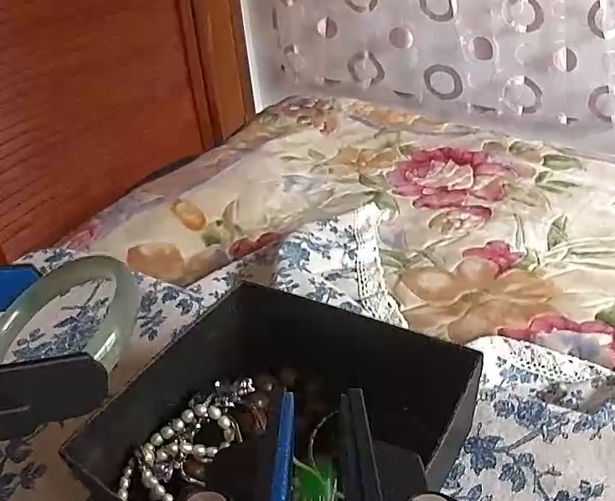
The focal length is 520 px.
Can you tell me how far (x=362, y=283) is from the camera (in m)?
0.753

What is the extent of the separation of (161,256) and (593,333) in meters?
0.679

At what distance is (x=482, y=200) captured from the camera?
974mm

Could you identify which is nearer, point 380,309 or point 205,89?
point 380,309

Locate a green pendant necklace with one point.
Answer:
(315, 493)

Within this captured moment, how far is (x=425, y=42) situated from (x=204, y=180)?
49.69 inches

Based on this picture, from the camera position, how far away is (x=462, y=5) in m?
1.725

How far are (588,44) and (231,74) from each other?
58.47 inches

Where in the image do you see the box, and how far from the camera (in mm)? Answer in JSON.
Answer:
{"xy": [360, 326], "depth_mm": 226}

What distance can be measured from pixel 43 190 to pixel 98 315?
755mm

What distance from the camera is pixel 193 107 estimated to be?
132.1 cm

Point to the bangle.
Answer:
[51, 292]

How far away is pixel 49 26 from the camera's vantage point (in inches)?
34.63

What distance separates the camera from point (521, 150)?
1.137m

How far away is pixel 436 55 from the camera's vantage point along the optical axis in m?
1.888

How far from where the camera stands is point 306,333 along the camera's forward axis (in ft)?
0.804

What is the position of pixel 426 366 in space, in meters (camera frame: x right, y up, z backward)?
(0.050, -0.049, -0.211)

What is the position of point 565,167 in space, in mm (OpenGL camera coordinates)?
(586, 195, -1062)

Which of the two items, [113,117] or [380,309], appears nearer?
[380,309]

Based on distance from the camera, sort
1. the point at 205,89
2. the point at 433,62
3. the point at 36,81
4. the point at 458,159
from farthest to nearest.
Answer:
the point at 433,62
the point at 205,89
the point at 458,159
the point at 36,81
